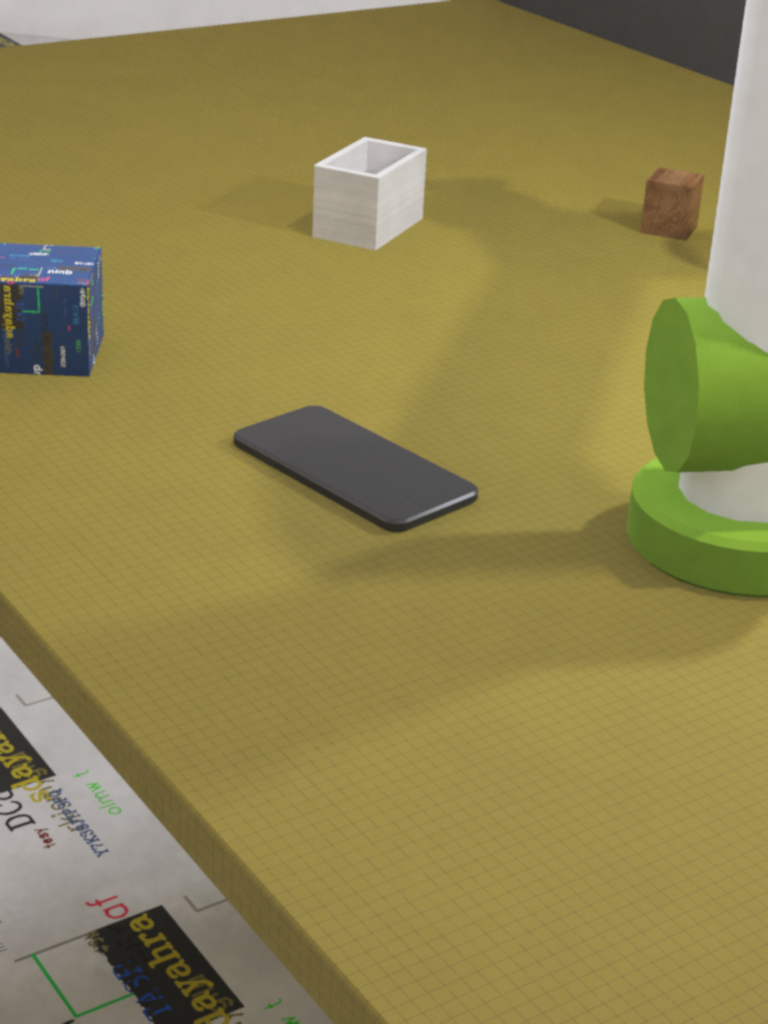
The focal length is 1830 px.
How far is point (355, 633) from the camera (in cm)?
95.9
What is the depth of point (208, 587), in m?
0.993
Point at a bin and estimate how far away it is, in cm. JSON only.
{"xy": [366, 196], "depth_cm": 145.3}
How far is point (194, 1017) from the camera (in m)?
1.549
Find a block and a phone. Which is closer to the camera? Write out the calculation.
Block: pixel (672, 203), depth ≈ 151.5 cm
Phone: pixel (356, 468), depth ≈ 110.9 cm
Compare the depths: 110.9 < 151.5
Answer: phone
